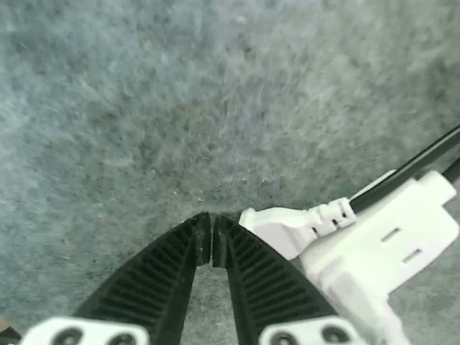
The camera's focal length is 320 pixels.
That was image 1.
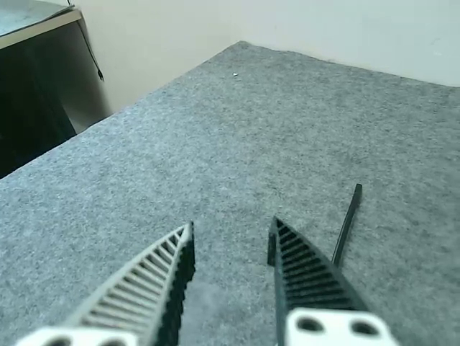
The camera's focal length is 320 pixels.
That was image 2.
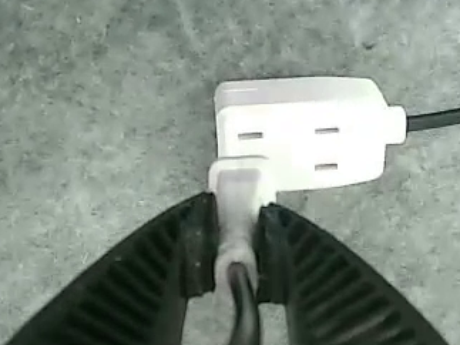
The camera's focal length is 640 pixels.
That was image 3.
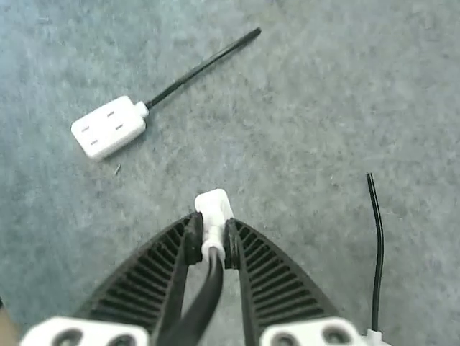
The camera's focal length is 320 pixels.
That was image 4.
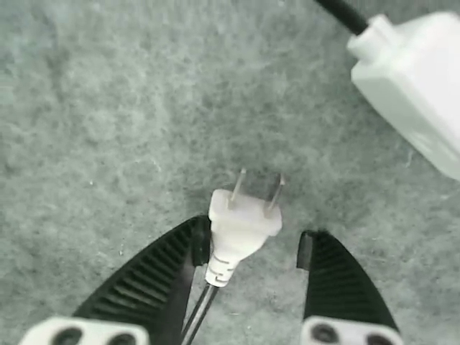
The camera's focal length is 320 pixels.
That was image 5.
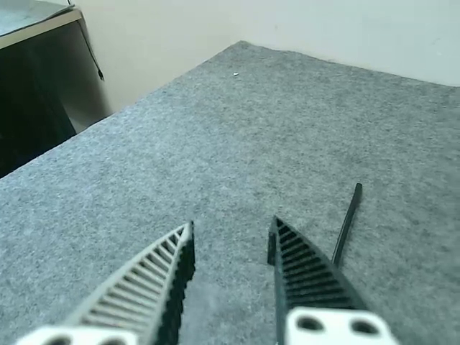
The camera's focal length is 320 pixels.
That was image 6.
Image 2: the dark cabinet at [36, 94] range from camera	1064 mm
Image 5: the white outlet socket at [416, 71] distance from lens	71 mm
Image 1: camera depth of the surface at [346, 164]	119 mm
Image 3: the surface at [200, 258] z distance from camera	125 mm
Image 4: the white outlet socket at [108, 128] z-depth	252 mm
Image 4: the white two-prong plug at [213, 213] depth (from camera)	147 mm
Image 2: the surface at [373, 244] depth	259 mm
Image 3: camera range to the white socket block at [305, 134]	180 mm
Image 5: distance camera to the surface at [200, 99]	102 mm
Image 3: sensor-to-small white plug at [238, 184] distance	148 mm
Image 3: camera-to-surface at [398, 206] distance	219 mm
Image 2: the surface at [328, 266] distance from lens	99 mm
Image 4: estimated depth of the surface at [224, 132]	285 mm
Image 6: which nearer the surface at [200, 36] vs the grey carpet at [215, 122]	the grey carpet at [215, 122]
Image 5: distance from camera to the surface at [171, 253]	102 mm
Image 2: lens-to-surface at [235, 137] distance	385 mm
